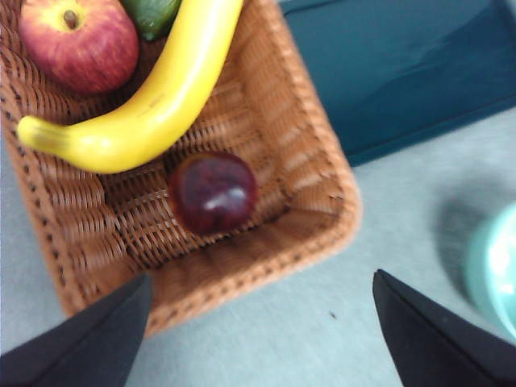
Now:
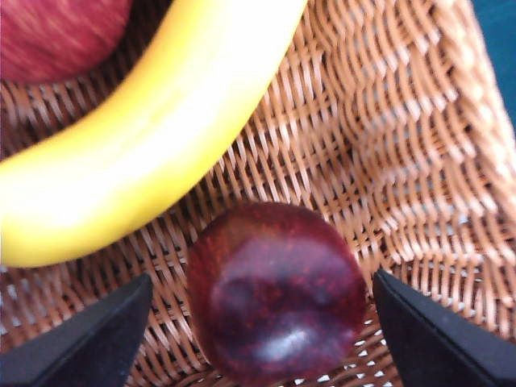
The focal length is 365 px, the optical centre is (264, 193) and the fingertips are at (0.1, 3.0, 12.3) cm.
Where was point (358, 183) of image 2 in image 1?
[266, 153]
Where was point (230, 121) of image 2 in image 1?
[192, 102]
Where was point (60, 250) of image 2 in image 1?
[109, 163]
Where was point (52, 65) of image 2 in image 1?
[103, 83]
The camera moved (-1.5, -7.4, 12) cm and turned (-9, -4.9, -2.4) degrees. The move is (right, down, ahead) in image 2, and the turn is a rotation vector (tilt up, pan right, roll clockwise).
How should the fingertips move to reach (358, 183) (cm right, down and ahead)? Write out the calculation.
Match in image 1: (266, 153)
Lens distortion: small
Without the rotation = (266, 153) rotated by (9, 4.9, 2.4) degrees = (301, 94)
Shift in y = 94 − 183 = -89 px
Pixels from centre = 94 − 193 = -99 px
Depth = (focal length × move down − pixels from centre × move ahead) ÷ shift = (365 × (-7.4) − (-99) × 12) ÷ (-89) = (-2701 − (-1188)) ÷ (-89) = -1513 ÷ (-89) = 17.0 cm
Right of the camera = (x − centre x) × depth ÷ focal length = (358 − 264) × 17.0 ÷ 365 = 4.4 cm
Down from the camera = (y − centre y) × depth ÷ focal length = (183 − 193) × 17.0 ÷ 365 = -0.5 cm
From the fingertips = (right, down, depth) − fingertips = (4.4, -0.5, 17.0) − (0.1, 3.0, 12.3) = (4.3, -3.5, 4.7) cm
Would the fingertips close on that exact spot? no
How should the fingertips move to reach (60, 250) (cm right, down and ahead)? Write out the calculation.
Match in image 1: (109, 163)
Lens distortion: small
Without the rotation = (109, 163) rotated by (9, 4.9, 2.4) degrees = (144, 100)
Shift in y = 100 − 250 = -150 px
Pixels from centre = 100 − 193 = -93 px
Depth = (focal length × move down − pixels from centre × move ahead) ÷ shift = (365 × (-7.4) − (-93) × 12) ÷ (-150) = (-2701 − (-1116)) ÷ (-150) = -1585 ÷ (-150) = 10.6 cm
Right of the camera = (x − centre x) × depth ÷ focal length = (60 − 264) × 10.6 ÷ 365 = -5.9 cm
Down from the camera = (y − centre y) × depth ÷ focal length = (250 − 193) × 10.6 ÷ 365 = 1.7 cm
From the fingertips = (right, down, depth) − fingertips = (-5.9, 1.7, 10.6) − (0.1, 3.0, 12.3) = (-6.0, -1.3, -1.7) cm
Would the fingertips close on that exact spot? no
